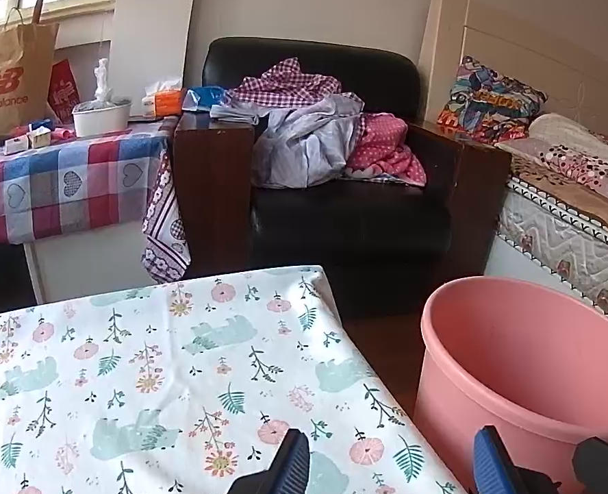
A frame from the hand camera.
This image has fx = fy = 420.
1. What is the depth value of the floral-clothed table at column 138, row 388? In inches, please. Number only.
11.2
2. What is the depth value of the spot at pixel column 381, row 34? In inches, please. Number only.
61.5
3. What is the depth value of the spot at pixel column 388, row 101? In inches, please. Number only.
58.9
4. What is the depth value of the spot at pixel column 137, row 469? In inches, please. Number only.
8.7
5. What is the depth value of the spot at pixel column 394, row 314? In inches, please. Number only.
48.4
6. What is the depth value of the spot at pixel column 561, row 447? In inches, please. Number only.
8.4
